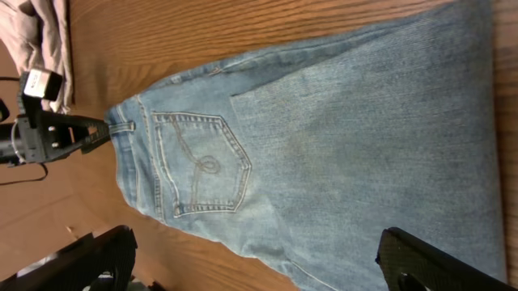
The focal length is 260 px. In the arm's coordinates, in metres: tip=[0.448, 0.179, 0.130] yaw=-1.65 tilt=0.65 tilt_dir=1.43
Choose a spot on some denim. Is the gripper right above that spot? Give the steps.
Denim: pixel (310, 144)
Spot straight below the gripper: (368, 135)
Error right in the picture ≈ -0.047 m
Error up in the picture ≈ -0.019 m
Picture right, in the arm's axes = (cos(yaw), sin(yaw)) = (cos(-1.65), sin(-1.65)) = (-0.079, -0.997)
Picture up, in the arm's axes = (-sin(yaw), cos(yaw)) = (0.997, -0.079)
Move = error right · picture right + error up · picture up = -0.047 · (-0.079, -0.997) + (-0.019) · (0.997, -0.079) = (-0.015, 0.048) m
Target = tip + move = (0.448, 0.179) + (-0.015, 0.048) = (0.433, 0.227) m
Distance to move = √((-0.015)² + 0.048²) = 0.050 m
Lined up (within 0.02 m)? 0.050 ≥ 0.02, so no
